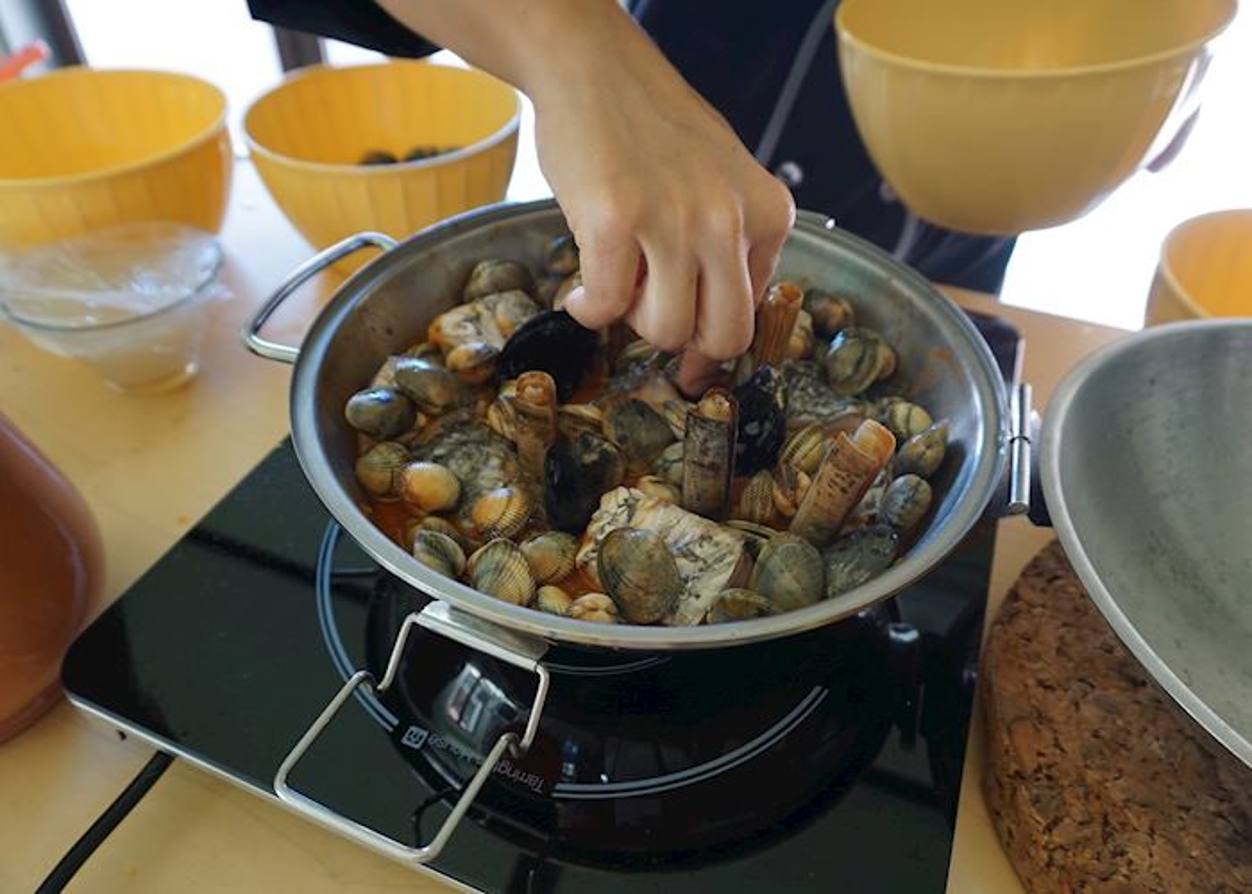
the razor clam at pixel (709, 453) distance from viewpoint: 0.536 m
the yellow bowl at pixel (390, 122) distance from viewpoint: 0.857 m
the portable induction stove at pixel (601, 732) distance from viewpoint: 0.541 m
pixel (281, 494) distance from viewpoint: 0.649 m
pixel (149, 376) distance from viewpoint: 0.718 m
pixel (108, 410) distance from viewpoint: 0.727 m
